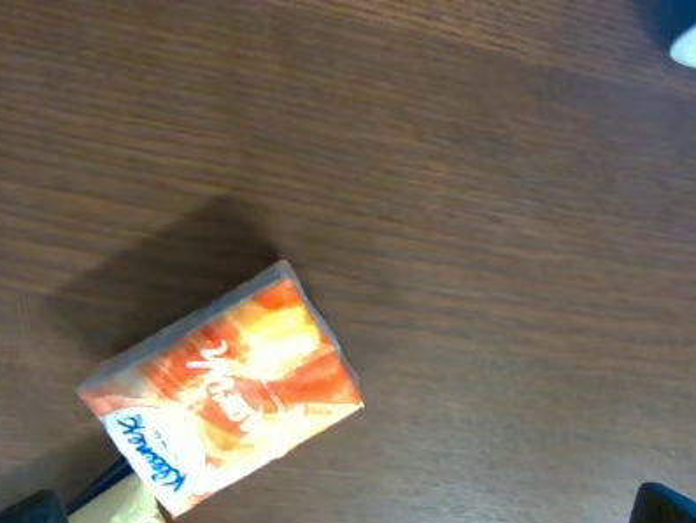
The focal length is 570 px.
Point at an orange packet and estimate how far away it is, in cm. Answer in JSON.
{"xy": [223, 386], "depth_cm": 17.3}
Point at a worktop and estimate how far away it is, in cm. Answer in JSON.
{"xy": [582, 264], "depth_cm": 21.3}
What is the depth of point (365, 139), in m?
0.193
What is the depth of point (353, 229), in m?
0.199
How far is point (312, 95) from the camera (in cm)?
18.8
